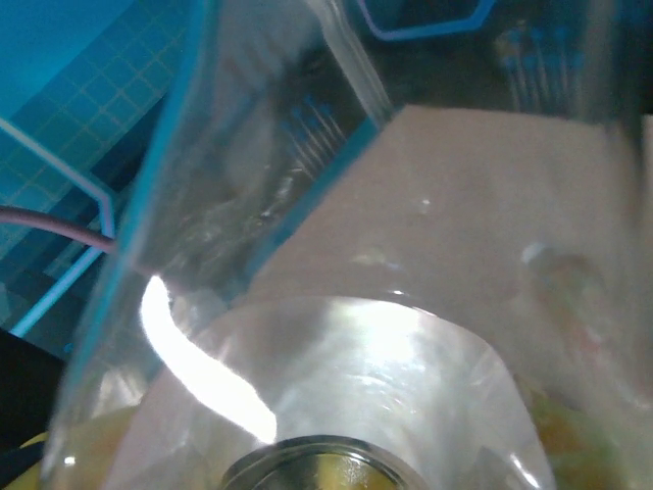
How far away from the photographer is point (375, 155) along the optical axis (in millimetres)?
746

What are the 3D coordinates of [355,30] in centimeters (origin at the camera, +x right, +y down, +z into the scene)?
(5.1, -40.3, 73.0)

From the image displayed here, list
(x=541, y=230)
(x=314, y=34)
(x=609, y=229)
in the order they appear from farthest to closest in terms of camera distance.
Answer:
(x=314, y=34), (x=541, y=230), (x=609, y=229)

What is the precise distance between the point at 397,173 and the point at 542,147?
224mm

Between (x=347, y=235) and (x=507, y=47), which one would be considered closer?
(x=507, y=47)

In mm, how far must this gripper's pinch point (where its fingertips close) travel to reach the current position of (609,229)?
452

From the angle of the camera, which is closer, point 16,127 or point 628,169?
point 628,169

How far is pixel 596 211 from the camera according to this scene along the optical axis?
444mm

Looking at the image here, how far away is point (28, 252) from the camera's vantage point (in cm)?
58.7

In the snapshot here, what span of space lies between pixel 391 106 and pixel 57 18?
22.84 inches

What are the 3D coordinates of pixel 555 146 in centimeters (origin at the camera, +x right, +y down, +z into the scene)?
(30.4, -13.7, 53.0)

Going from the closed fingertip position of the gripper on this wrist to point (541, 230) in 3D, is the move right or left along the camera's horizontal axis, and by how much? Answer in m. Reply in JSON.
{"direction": "right", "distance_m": 0.250}

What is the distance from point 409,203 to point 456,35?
0.838ft

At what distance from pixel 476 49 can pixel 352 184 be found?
11.38 inches

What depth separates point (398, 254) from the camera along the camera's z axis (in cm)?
56.8

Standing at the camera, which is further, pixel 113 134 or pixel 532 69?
pixel 113 134

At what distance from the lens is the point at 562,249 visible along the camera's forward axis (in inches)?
17.32

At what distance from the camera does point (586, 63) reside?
48.4cm

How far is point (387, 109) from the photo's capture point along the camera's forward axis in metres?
0.837

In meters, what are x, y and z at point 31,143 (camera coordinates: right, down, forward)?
(-0.413, -0.147, 0.550)

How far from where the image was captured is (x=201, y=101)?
0.636 meters

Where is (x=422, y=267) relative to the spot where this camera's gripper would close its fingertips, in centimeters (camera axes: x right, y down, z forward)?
(12.4, -1.0, 43.7)

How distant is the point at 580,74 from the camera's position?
49.9cm

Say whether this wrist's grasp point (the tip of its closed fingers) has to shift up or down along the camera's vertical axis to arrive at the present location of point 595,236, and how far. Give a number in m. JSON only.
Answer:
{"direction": "up", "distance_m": 0.048}

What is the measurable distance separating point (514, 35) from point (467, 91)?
13.8 cm

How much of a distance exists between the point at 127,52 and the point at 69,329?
1.463ft

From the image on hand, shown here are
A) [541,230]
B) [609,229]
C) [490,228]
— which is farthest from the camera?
[490,228]
